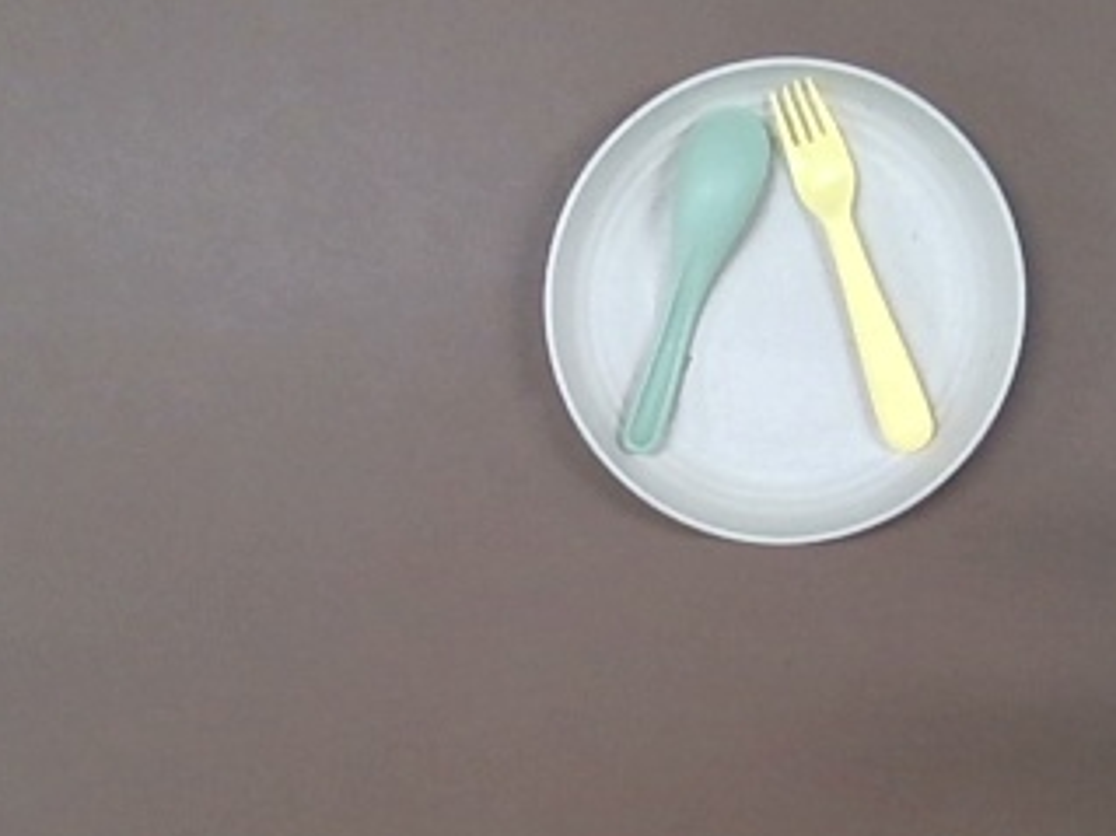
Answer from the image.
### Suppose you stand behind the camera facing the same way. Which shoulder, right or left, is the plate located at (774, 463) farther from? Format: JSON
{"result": "left"}

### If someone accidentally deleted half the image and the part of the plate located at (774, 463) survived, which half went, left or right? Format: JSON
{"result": "left"}

